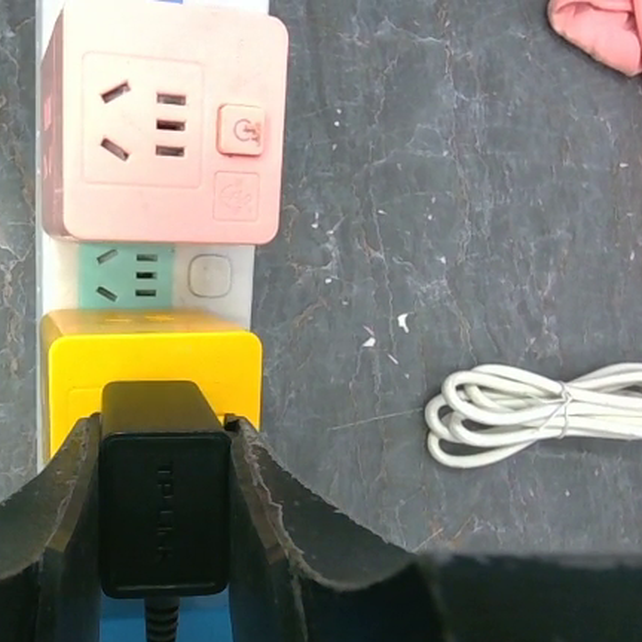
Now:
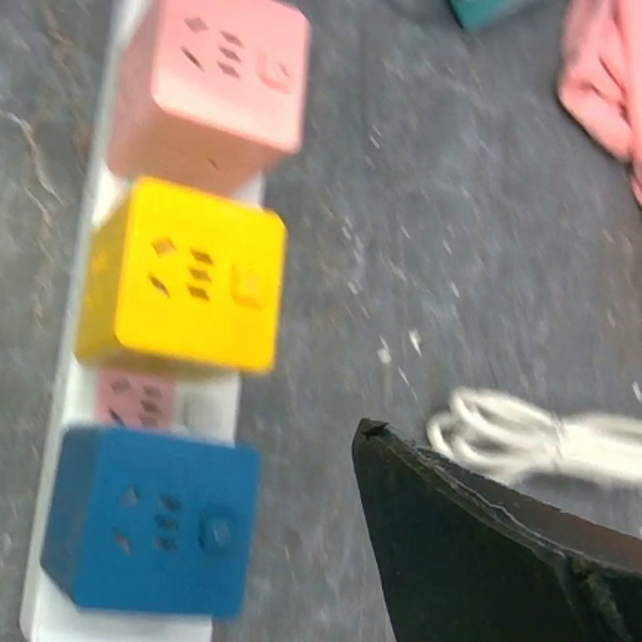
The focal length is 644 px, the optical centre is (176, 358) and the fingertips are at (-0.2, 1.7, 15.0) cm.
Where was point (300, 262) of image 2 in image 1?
[268, 265]
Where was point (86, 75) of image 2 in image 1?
[24, 125]
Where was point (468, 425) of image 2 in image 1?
[462, 405]
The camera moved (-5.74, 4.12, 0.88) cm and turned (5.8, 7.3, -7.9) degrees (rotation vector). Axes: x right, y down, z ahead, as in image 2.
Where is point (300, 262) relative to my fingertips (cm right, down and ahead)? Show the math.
In image 1: (268, 265)
Lens distortion: small
Without the rotation = (268, 265) rotated by (-5.8, -7.3, 7.9) degrees = (192, 339)
Shift in x = 192 - 300 = -108 px
Pixels from centre = 192 - 176 = 16 px
Depth = (focal length × move right - pixels from centre × move ahead) / shift = (644 × (-5.74) - 16 × 0.88) / (-108) = (-3696.56 - 14.08) / (-108) = -3710.64 / (-108) = 34.4 cm
Right of the camera = (x - centre x) × depth / focal length = (300 - 176) × 34.4 / 644 = 6.6 cm
Down from the camera = (y - centre y) × depth / focal length = (262 - 358) × 34.4 / 644 = -5.1 cm
Offset = (right, down, depth) - fingertips = (6.6, -5.1, 34.4) - (-0.2, 1.7, 15.0) = (6.8, -6.8, 19.4) cm
Would closing now pinch that exact spot? no
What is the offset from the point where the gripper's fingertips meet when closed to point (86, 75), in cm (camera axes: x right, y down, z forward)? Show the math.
In image 1: (24, 125)
Lens distortion: small
Without the rotation = (24, 125) rotated by (-5.8, -7.3, 7.9) degrees = (-29, 165)
Shift in x = -29 - 86 = -115 px
Pixels from centre = -29 - 176 = -205 px
Depth = (focal length × move right - pixels from centre × move ahead) / shift = (644 × (-5.74) - (-205) × 0.88) / (-115) = (-3696.56 - (-180.4)) / (-115) = -3516.16 / (-115) = 30.6 cm
Right of the camera ≈ -4.3 cm
Down from the camera ≈ -13.6 cm
Offset = (right, down, depth) - fingertips = (-4.3, -13.6, 30.6) - (-0.2, 1.7, 15.0) = (-4.1, -15.3, 15.6) cm
Would closing now pinch that exact spot? no
